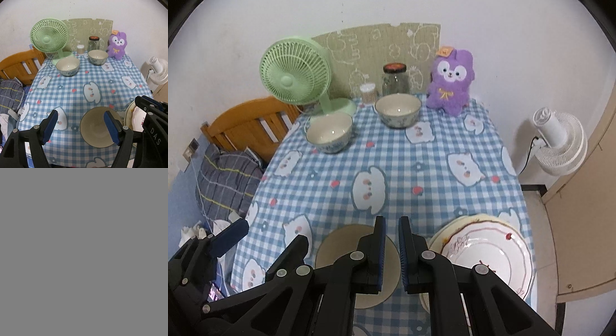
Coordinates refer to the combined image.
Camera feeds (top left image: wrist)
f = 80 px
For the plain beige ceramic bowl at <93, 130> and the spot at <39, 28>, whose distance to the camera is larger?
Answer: The spot at <39, 28>
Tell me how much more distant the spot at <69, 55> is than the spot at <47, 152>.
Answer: About 357 mm
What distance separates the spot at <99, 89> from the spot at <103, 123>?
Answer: About 181 mm
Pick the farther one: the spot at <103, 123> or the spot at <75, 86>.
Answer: The spot at <75, 86>
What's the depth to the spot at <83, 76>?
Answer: About 431 mm
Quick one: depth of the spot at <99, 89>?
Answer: About 370 mm
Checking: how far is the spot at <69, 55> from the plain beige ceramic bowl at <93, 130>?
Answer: About 504 mm
